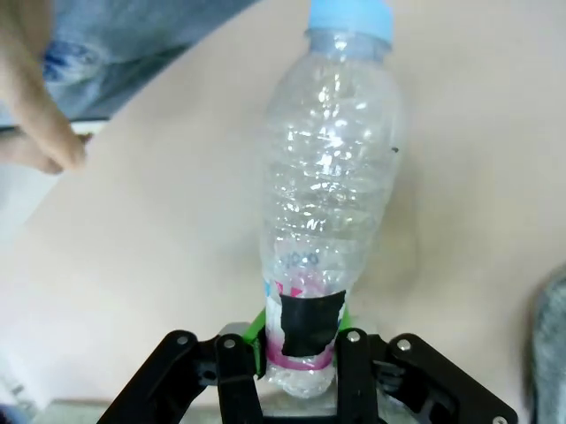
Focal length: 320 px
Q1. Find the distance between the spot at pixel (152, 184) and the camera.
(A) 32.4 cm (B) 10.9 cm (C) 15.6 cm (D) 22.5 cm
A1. (D)

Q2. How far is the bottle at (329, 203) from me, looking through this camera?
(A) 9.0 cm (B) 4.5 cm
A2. (A)

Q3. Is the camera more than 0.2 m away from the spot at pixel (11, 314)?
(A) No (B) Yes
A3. (B)

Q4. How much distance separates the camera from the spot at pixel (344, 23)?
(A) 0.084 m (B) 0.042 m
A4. (A)

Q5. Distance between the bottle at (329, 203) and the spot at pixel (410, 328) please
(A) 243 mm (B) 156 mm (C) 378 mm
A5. (B)

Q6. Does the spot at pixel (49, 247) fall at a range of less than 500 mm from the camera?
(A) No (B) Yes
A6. (B)

